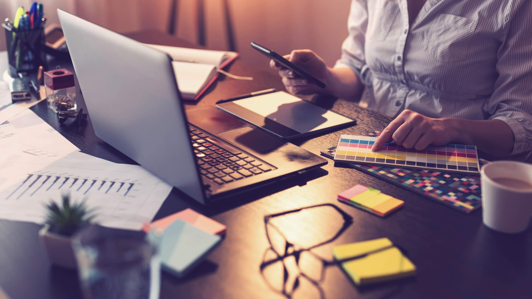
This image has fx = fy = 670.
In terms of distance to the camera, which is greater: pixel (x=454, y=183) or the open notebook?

the open notebook

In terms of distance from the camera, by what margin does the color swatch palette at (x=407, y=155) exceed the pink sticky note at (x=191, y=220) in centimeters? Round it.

18 cm

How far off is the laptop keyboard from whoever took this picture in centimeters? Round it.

101 cm

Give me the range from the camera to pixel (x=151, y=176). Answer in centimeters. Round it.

99 cm

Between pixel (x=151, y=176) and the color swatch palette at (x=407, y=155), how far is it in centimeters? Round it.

40 cm

